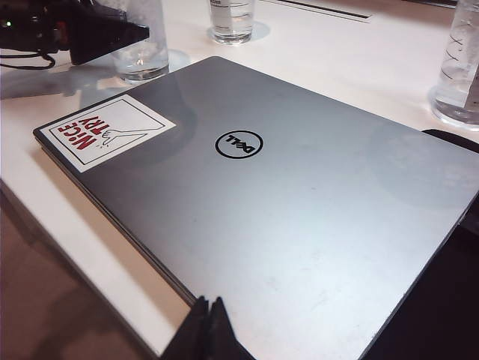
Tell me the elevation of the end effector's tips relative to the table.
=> 0.096 metres
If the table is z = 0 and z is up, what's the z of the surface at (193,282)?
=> 0.019 metres
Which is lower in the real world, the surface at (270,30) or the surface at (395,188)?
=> the surface at (270,30)
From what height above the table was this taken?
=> 0.187 metres
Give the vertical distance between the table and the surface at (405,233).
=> 0.022 metres
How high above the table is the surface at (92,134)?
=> 0.018 metres
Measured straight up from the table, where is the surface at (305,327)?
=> 0.020 metres
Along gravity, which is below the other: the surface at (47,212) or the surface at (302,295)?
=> the surface at (47,212)
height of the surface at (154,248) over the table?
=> 0.018 metres
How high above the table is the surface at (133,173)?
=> 0.019 metres
